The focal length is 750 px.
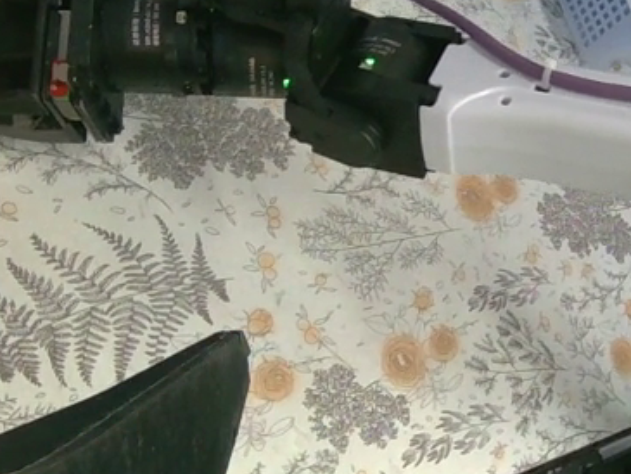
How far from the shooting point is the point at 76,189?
1.590 feet

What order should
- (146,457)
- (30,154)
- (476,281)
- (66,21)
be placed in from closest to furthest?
1. (146,457)
2. (66,21)
3. (30,154)
4. (476,281)

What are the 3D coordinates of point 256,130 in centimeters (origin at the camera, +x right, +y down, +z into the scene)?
(-3.9, -7.7, 55.8)

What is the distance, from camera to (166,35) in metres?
0.411

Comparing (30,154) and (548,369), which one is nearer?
(30,154)

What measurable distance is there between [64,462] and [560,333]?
611 mm

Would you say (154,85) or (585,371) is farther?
(585,371)

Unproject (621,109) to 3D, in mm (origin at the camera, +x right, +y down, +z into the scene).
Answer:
(149, -63, 343)

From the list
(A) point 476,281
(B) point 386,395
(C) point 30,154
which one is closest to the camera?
(C) point 30,154

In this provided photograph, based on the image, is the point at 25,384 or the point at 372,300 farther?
the point at 372,300

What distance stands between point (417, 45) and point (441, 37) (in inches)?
0.55

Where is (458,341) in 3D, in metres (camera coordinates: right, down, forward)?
(0.116, 0.084, 0.586)

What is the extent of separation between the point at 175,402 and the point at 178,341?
372mm

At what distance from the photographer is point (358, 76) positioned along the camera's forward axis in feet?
1.273

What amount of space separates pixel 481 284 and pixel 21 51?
375mm

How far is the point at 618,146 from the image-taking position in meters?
0.342

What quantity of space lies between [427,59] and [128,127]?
0.216 metres

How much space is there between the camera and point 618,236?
72.7 centimetres

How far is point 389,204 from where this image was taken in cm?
59.6

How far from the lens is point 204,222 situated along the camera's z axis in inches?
20.35

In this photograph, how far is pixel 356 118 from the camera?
390 mm

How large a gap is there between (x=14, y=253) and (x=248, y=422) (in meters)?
0.167

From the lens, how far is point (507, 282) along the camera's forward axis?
0.633m
